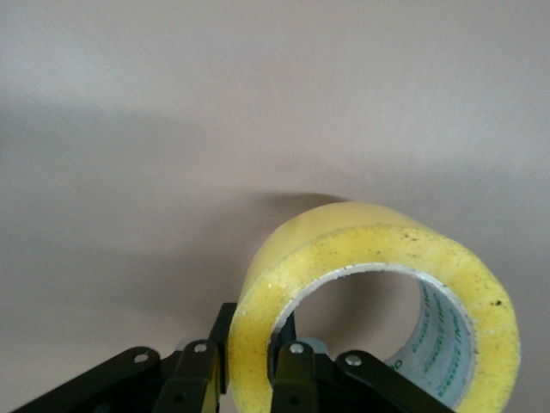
Operator: Check whether the distance from the camera to the surface at (464, 59) is below 30 centimetres.
Robot: Yes.
Operator: Farther one, the surface at (25, 27) or the tape at (378, 249)?
Robot: The surface at (25, 27).
Operator: Which of the surface at (103, 366) or the surface at (236, 239) is the shorter distance from the camera?
Robot: The surface at (103, 366).
Operator: Along the viewing direction, how far away is the surface at (338, 18)?
Robot: 16.7 centimetres.
Operator: Please determine whether the surface at (164, 26) is closer to the camera than the surface at (44, 370).
Robot: Yes.
